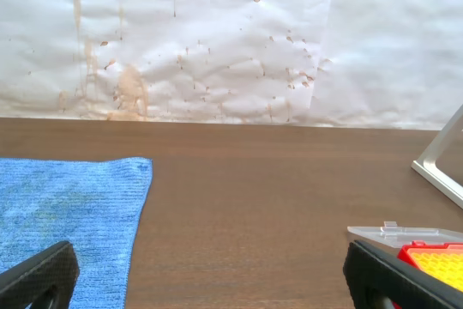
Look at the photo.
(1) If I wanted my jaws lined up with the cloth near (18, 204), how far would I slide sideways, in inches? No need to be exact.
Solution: It's 10 inches left.
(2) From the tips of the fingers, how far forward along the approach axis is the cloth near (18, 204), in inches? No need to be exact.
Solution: 8 inches ahead.
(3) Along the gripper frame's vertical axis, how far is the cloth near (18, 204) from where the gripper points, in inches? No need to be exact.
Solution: Move the gripper 6 inches down.
